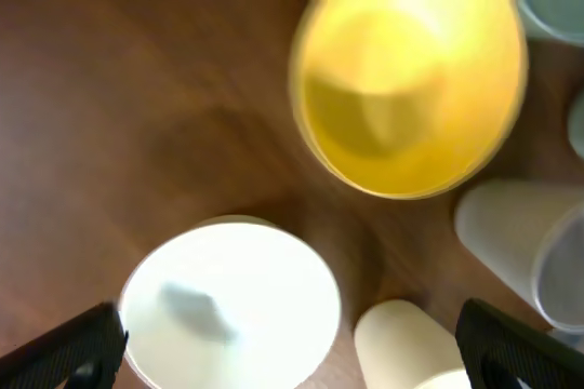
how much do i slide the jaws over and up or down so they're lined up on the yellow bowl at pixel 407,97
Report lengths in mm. right by 71 and up by 30
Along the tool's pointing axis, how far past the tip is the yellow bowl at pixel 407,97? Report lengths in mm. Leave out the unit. 155
